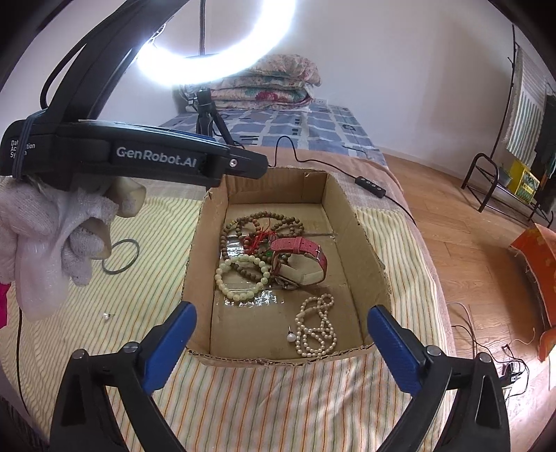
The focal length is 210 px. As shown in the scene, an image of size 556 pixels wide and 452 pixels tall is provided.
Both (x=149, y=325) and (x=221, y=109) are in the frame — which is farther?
(x=221, y=109)

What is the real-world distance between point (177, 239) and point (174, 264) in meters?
0.05

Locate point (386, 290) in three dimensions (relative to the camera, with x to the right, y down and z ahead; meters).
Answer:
(0.094, 0.043, 0.170)

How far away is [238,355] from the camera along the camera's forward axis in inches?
7.11

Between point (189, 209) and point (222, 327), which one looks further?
point (189, 209)

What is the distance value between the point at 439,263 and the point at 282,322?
0.82 m

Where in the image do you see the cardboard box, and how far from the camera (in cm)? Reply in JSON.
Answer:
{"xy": [365, 244], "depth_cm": 21.3}

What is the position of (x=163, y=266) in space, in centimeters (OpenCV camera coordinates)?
(-15.5, 3.2, 25.3)

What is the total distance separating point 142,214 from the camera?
0.32 metres

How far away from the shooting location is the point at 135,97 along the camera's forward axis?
2.033ft

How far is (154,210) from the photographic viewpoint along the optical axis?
0.33 metres

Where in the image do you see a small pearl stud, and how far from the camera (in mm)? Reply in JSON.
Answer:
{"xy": [105, 315], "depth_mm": 188}

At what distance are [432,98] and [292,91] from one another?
113.8 cm

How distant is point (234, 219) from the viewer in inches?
12.26

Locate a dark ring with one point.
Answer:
(121, 257)

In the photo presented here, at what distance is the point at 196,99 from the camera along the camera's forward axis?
0.28 m

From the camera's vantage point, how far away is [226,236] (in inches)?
11.17

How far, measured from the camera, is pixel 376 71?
1.03m

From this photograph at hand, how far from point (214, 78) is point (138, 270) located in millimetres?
306

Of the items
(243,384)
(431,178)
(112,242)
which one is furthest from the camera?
(431,178)
